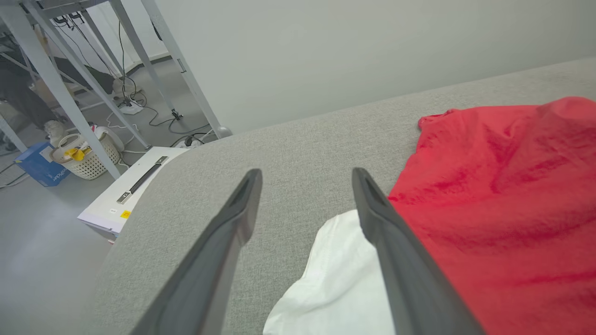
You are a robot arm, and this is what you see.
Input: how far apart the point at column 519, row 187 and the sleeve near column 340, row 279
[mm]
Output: 180
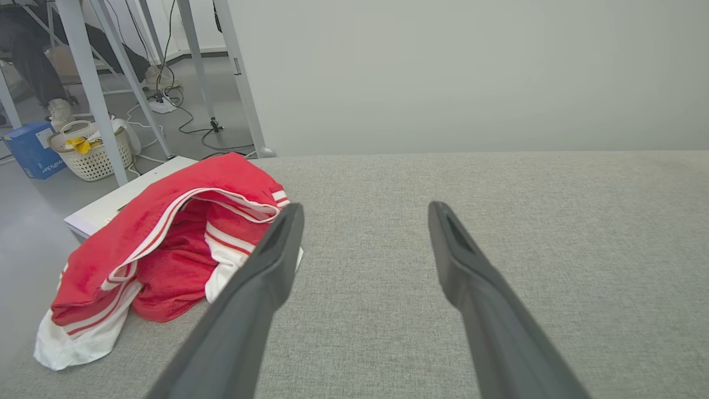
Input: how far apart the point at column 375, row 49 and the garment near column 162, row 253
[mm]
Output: 485
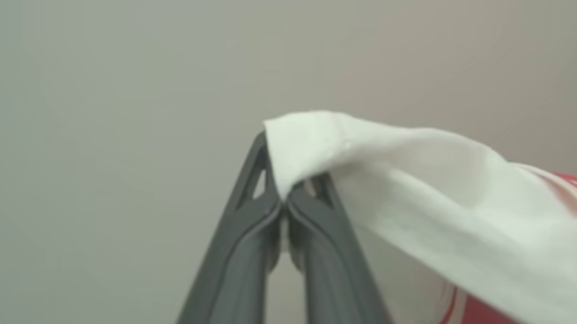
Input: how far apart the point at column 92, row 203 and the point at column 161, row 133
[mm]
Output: 88
